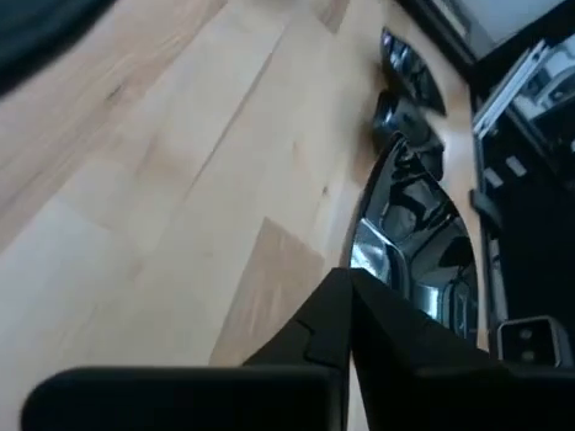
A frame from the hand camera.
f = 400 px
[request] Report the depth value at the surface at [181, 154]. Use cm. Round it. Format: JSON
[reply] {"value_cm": 21}
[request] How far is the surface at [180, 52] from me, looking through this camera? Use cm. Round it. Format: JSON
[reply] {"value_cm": 24}
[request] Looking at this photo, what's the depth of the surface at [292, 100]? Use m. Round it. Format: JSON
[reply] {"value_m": 0.29}
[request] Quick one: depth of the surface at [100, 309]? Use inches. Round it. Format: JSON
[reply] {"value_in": 6}
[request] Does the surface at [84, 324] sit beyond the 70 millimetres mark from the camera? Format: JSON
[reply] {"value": true}
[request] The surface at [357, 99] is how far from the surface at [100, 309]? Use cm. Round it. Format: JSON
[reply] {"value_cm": 27}
